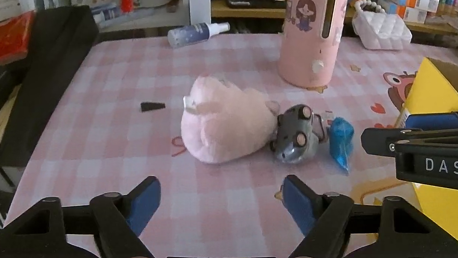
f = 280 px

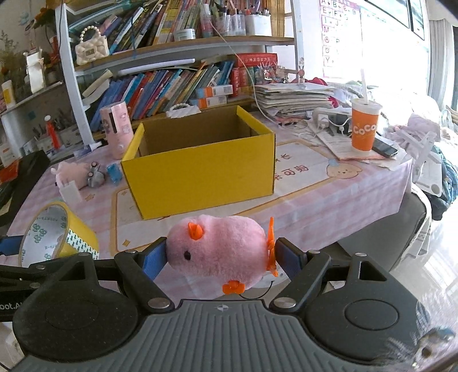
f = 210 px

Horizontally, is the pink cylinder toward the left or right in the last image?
left
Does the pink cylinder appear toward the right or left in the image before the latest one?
right
